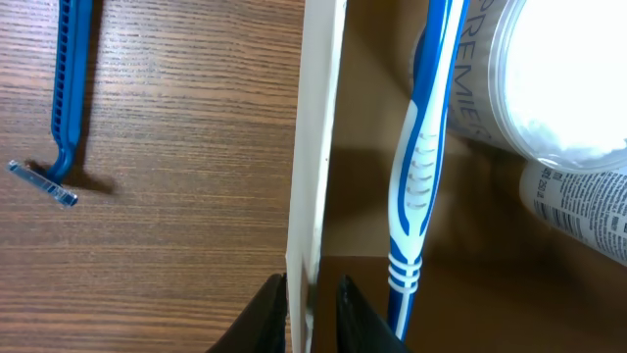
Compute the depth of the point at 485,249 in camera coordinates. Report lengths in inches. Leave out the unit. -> 8.3
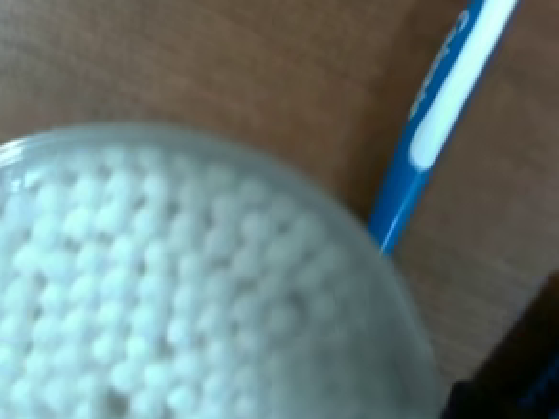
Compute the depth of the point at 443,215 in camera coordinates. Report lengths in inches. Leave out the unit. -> 6.8
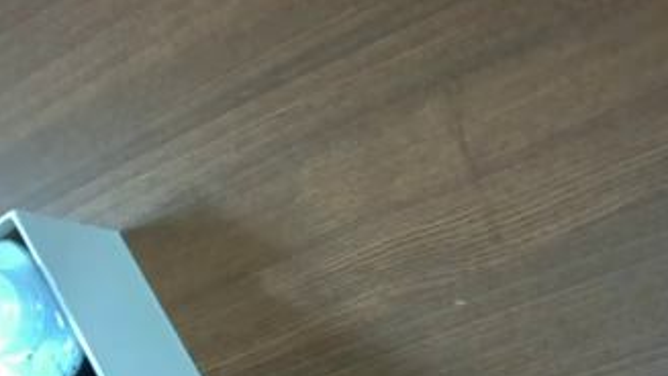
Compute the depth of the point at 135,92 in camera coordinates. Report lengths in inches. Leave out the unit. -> 17.0
